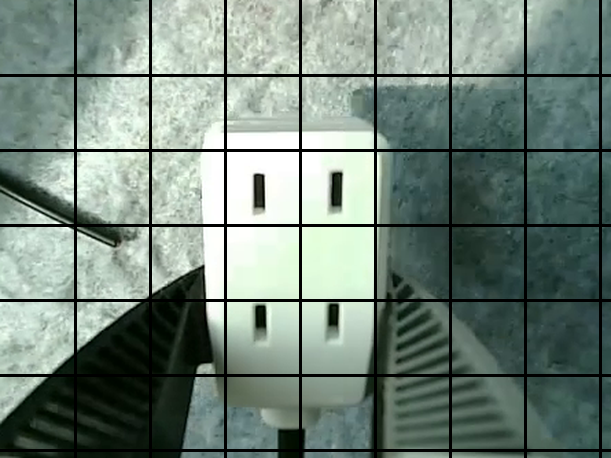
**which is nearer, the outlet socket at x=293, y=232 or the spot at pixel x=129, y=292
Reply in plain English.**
In the comparison between the outlet socket at x=293, y=232 and the spot at pixel x=129, y=292, the closer to the camera is the outlet socket at x=293, y=232.

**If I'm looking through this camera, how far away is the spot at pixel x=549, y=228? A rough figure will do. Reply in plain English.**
The distance from the camera to the spot at pixel x=549, y=228 comes out to 164 millimetres.

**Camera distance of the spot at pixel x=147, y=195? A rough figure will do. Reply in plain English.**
Relative to the camera, the spot at pixel x=147, y=195 sits at a depth of 162 millimetres.

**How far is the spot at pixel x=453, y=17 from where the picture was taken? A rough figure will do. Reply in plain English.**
From the look of it, the spot at pixel x=453, y=17 is 144 millimetres from the camera.

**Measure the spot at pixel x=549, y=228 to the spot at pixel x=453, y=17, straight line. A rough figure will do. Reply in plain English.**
Between the spot at pixel x=549, y=228 and the spot at pixel x=453, y=17, the distance is 59 millimetres.

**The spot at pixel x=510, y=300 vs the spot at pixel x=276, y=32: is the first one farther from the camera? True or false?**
true

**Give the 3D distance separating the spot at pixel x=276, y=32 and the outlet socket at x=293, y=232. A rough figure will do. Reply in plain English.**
The spot at pixel x=276, y=32 and the outlet socket at x=293, y=232 sit about 60 millimetres from each other.

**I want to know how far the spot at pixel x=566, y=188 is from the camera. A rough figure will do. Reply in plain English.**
The spot at pixel x=566, y=188 appears at a camera distance of 160 millimetres.

